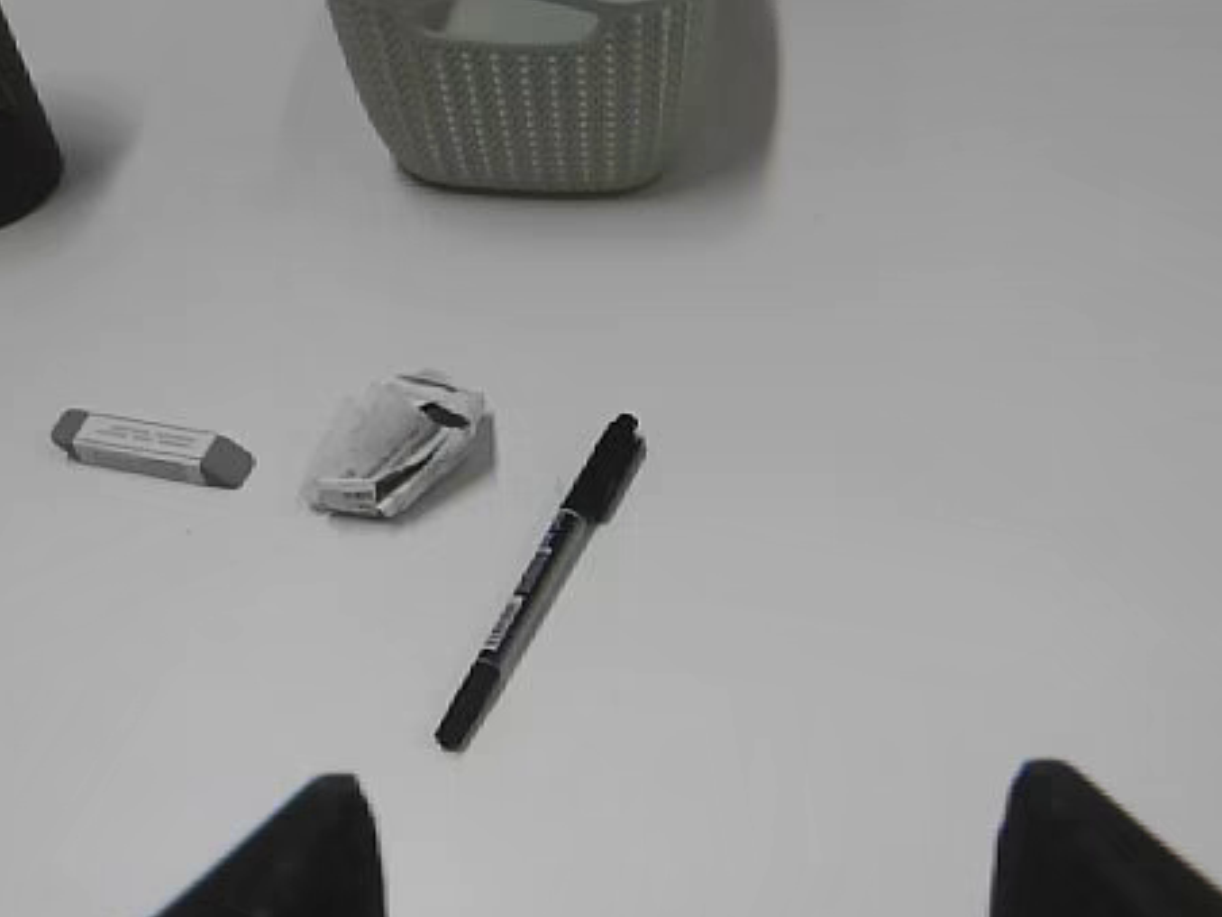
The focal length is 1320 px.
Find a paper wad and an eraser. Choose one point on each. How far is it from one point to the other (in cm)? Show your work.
Paper wad: at (396, 444), depth ≈ 43.8 cm
Eraser: at (152, 447), depth ≈ 44.8 cm
Difference in the image plane ≈ 8.3 cm
Depth difference = 44.8 − 43.8 = 1.0 cm
Distance = √(difference in the image plane² + depth difference²) = √(8.3² + 1.0²) = 8.4 cm
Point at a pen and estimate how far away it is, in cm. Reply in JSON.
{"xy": [539, 577], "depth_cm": 41.9}
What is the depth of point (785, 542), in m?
0.44
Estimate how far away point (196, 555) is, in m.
0.43
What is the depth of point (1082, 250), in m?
0.53
